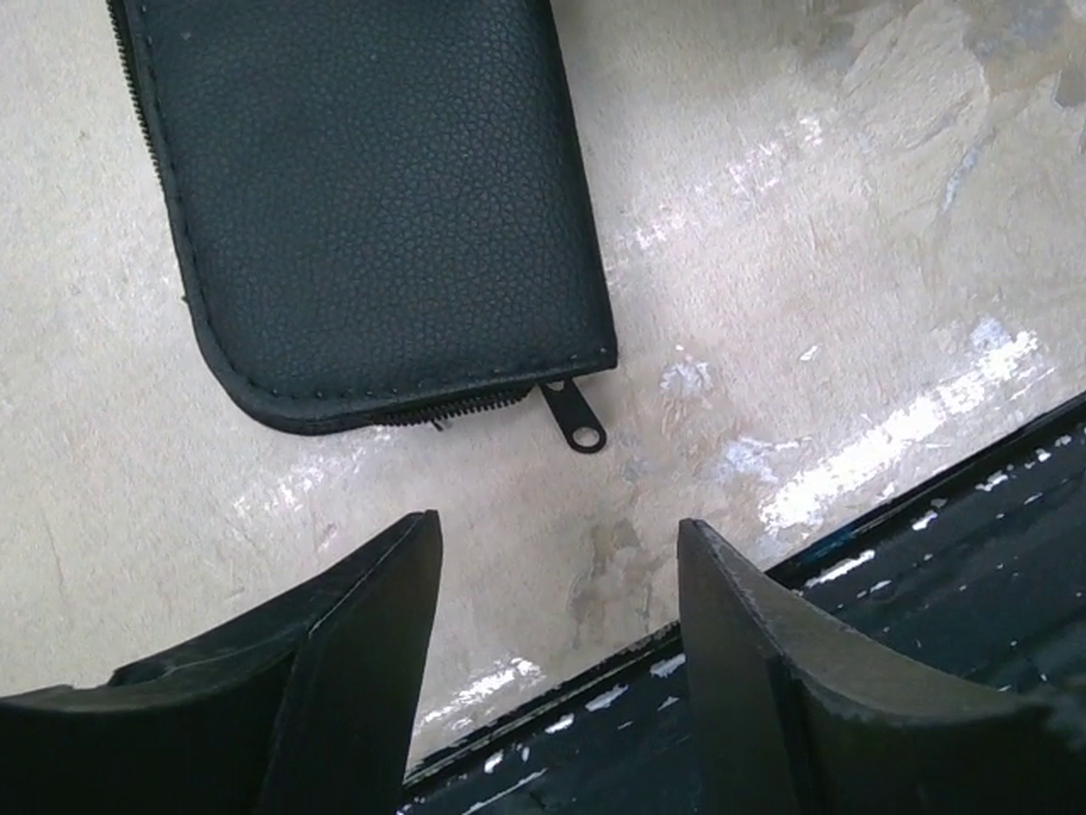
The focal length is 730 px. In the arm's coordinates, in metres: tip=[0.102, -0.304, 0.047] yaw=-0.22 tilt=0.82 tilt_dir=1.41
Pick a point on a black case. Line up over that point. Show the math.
Black case: at (360, 134)
Going straight down, the gripper lands at: (570, 505)
Gap right in the image ≈ -0.042 m
Gap up in the image ≈ 0.082 m
Image right, in the arm's axes = (cos(yaw), sin(yaw)) = (cos(-0.22), sin(-0.22)) = (0.976, -0.218)
Image up, in the arm's axes = (-sin(yaw), cos(yaw)) = (0.218, 0.976)
Move = gap right · image right + gap up · image up = -0.042 · (0.976, -0.218) + 0.082 · (0.218, 0.976) = (-0.023, 0.089) m
New position = tip + move = (0.102, -0.304) + (-0.023, 0.089) = (0.079, -0.215) m
Distance to move = √((-0.023)² + 0.089²) = 0.092 m
Already lined up (within 0.02 m)? 0.092 ≥ 0.02, so no
